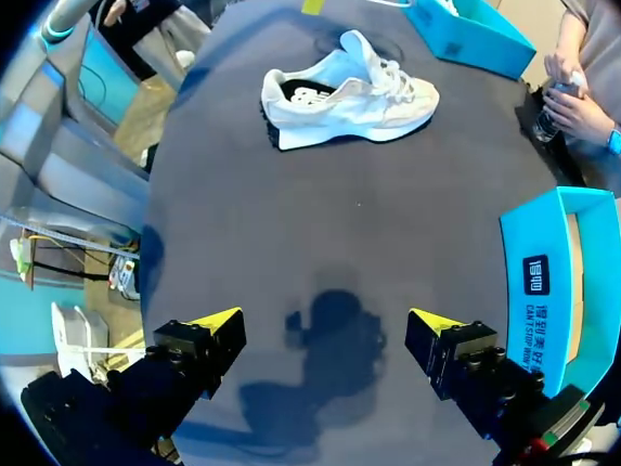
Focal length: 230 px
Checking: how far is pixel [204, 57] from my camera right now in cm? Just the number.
45.2
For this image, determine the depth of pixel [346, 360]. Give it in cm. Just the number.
27.6
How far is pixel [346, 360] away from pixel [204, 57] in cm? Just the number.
77.7
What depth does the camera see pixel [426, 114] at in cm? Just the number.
29.4
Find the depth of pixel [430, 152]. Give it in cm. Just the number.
31.9
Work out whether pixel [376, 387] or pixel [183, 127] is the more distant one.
pixel [183, 127]
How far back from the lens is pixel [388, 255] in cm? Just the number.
29.7
